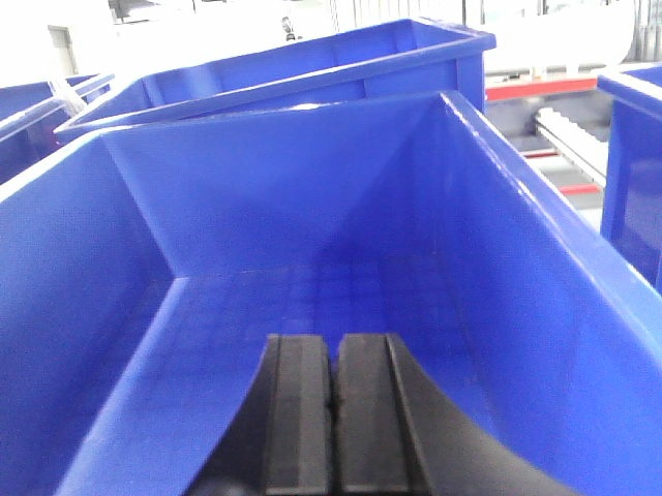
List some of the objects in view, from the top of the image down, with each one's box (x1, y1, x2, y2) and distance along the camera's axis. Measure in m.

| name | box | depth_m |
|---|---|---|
| blue plastic bin | [56, 19, 495, 143] | 0.567 |
| blue plastic bin | [598, 66, 662, 289] | 0.479 |
| blue plastic bin | [0, 75, 113, 184] | 0.664 |
| blue plastic bin | [0, 92, 662, 496] | 0.551 |

